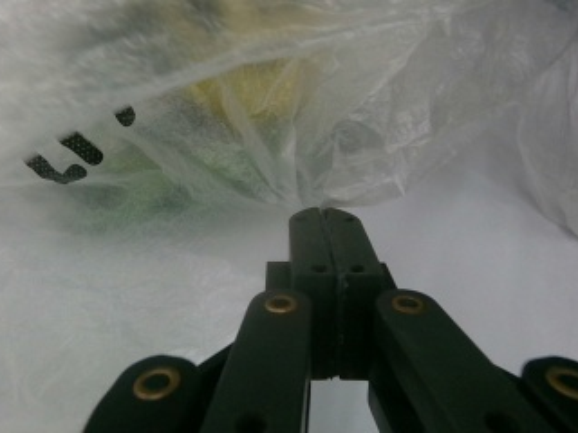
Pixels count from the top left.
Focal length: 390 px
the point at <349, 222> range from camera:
10.6 cm.
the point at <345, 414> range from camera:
15.4 cm.
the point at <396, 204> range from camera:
21.0 cm.
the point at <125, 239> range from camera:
17.4 cm.
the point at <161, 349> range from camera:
15.7 cm.
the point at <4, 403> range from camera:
12.8 cm.
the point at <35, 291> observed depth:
15.7 cm.
